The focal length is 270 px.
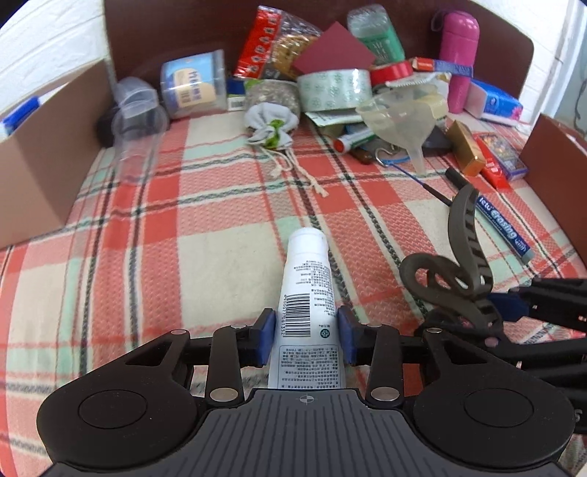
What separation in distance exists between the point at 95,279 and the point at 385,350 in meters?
0.216

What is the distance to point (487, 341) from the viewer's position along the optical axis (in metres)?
0.100

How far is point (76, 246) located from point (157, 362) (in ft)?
0.666

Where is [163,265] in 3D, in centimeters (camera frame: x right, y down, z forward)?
(-10.6, 1.3, 18.6)

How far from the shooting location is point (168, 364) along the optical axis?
0.068 m

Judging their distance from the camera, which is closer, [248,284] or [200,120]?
[248,284]

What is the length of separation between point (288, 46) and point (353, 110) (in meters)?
0.126

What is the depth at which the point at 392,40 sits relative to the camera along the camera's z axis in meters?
0.279

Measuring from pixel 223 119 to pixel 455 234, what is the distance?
30.5cm

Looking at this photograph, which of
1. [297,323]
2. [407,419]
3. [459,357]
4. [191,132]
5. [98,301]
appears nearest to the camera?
[407,419]

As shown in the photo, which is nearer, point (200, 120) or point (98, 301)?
point (98, 301)

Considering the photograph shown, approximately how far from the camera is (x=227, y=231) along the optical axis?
0.686 ft

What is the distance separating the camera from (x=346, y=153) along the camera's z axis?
28.6cm

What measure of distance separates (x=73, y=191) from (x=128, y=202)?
0.089 metres

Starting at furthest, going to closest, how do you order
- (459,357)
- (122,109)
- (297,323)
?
(122,109)
(297,323)
(459,357)

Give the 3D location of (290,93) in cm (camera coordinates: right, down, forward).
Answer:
(-1.6, -18.4, 28.8)

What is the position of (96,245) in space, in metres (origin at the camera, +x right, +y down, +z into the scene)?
(-0.183, -0.003, 0.191)

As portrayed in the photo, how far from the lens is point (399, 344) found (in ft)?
0.277

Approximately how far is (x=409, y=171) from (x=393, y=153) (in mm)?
30

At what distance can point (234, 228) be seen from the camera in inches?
8.33

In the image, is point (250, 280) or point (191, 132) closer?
point (250, 280)

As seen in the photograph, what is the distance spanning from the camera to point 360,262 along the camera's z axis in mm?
200

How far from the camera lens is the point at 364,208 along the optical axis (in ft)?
0.766
